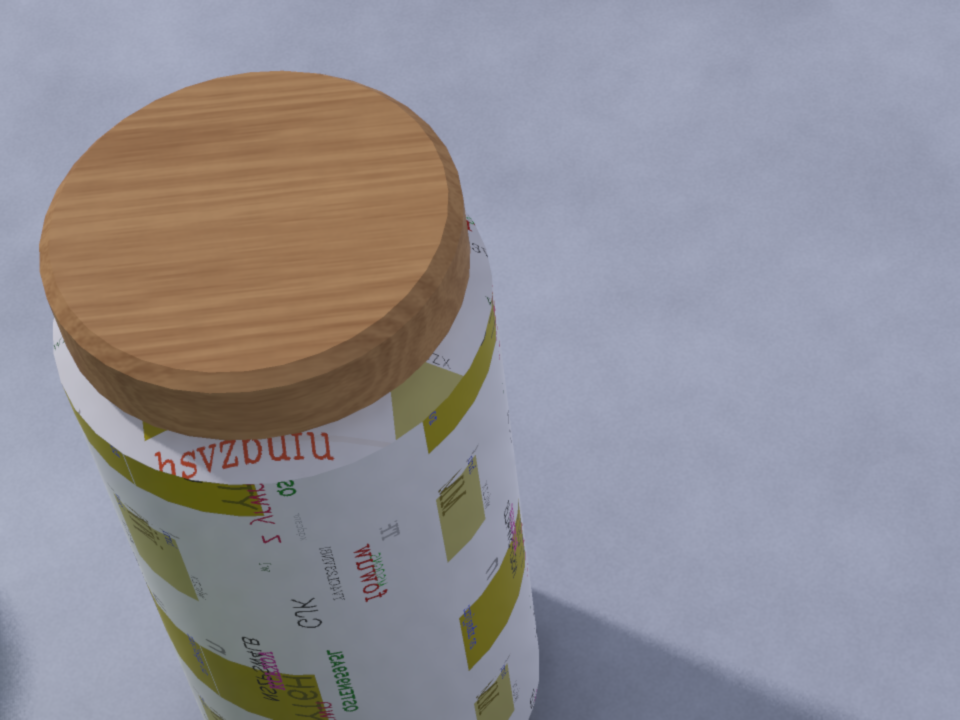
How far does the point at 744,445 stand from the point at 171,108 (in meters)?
0.172

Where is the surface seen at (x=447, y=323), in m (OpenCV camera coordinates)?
(-0.005, -0.005, 0.278)

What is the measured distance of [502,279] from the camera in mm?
453

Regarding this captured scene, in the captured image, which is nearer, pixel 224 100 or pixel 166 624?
pixel 224 100

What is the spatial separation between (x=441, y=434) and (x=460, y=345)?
0.044 feet

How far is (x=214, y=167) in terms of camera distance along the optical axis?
28.6cm

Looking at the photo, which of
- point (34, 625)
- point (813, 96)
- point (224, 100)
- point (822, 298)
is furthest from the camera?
point (813, 96)

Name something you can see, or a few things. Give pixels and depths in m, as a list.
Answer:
- jar (299, 400): 0.266 m

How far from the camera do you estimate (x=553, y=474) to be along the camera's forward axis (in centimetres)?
41.9

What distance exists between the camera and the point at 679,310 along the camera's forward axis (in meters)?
0.443

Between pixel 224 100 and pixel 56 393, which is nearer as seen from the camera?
pixel 224 100

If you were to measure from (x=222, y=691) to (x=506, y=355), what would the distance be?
12.9cm

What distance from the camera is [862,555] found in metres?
0.400

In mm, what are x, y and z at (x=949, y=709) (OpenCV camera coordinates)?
(91, 68, 377)

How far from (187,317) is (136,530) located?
4.9 cm

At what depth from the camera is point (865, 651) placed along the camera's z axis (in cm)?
38.6

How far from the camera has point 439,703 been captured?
0.338 meters

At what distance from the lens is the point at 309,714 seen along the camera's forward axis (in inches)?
13.00
